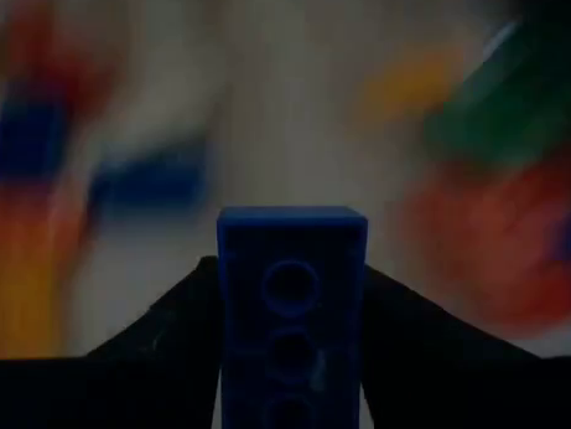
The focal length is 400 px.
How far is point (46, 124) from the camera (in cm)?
25.2
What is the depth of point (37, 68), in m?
0.262
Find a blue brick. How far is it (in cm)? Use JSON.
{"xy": [290, 248], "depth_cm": 8.4}
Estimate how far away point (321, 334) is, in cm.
8.8
